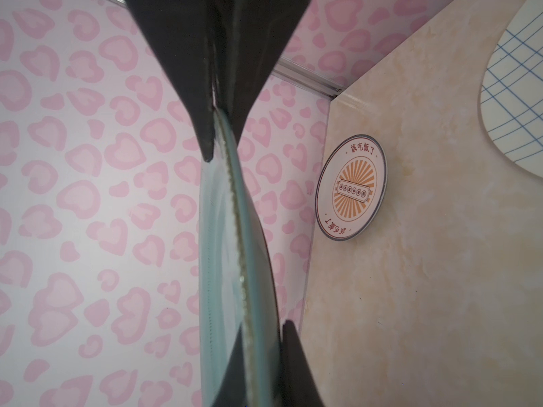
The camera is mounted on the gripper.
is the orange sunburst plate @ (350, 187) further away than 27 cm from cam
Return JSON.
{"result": true}
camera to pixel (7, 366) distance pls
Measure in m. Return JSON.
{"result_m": 0.384}
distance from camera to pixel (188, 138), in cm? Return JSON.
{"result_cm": 51.8}
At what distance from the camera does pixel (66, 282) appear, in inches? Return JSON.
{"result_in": 16.6}
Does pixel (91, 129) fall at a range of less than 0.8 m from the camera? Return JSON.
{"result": true}
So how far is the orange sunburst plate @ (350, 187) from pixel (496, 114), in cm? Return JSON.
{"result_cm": 23.9}
